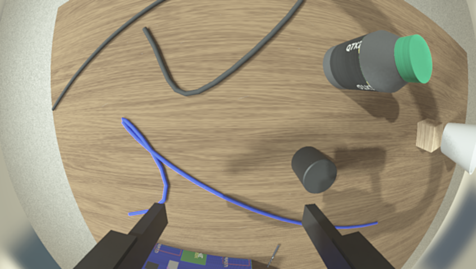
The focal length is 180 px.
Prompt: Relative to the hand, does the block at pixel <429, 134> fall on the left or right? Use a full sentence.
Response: Horizontally, the block at pixel <429, 134> is offset from the gripper to the right.

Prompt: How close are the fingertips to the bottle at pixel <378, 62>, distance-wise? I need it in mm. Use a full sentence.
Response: The bottle at pixel <378, 62> is located 146 mm from the end effector's fingertips.

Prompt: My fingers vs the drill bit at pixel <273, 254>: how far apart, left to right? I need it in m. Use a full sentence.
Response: I need to move sideways to line up with the drill bit at pixel <273, 254>, and the move is 0.055 m to the right.

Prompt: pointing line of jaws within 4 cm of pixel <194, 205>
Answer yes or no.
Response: No.

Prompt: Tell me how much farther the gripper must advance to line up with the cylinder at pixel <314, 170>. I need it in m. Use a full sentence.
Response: Measured along the approach axis, the fingertips are short of the cylinder at pixel <314, 170> by 0.022 m.

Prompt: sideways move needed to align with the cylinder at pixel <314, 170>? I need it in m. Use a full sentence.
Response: The off-center distance of the cylinder at pixel <314, 170> from the gripper centerline is 0.068 m to the right.

